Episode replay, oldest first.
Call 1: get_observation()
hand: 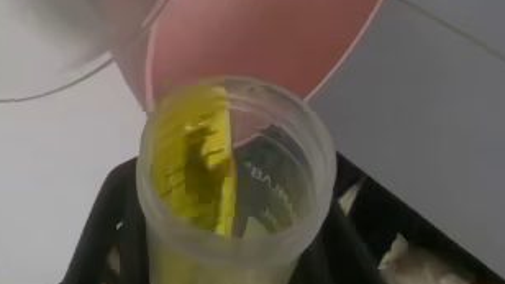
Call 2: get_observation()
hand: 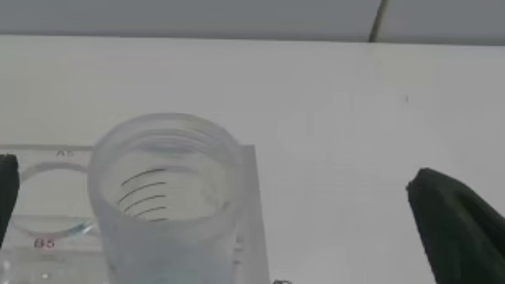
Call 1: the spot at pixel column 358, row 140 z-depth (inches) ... 26.7
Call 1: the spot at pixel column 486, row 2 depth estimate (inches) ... 14.8
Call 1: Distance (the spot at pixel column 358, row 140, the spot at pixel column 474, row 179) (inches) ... 6.3
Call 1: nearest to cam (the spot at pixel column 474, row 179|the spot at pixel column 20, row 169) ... spot at pixel column 20, row 169
